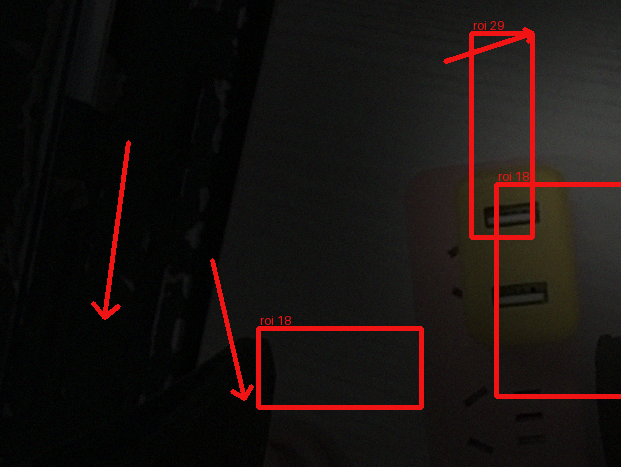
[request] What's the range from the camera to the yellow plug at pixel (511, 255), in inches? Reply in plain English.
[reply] The depth of the yellow plug at pixel (511, 255) is 6.8in.
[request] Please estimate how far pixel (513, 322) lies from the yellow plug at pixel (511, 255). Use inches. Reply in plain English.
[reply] The yellow plug at pixel (511, 255) lies at a distance from pixel (513, 322) of about 0.6in.
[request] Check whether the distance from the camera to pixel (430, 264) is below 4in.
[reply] No
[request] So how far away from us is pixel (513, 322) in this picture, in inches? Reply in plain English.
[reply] Seen from the camera, pixel (513, 322) lies at a depth of 6.7in.
